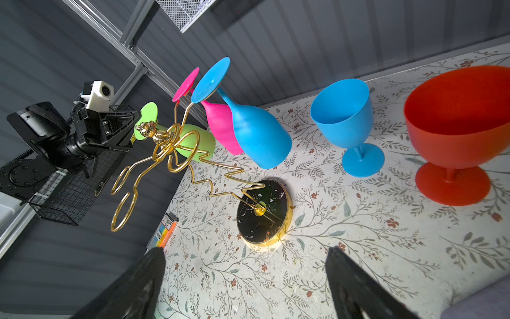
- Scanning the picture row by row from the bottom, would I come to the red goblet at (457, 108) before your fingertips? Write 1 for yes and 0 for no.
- 0.
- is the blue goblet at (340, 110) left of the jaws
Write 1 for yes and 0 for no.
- 0
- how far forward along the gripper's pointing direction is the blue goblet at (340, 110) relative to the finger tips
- Looks like 25.5 cm.
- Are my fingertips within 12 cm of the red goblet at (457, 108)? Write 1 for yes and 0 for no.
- 0
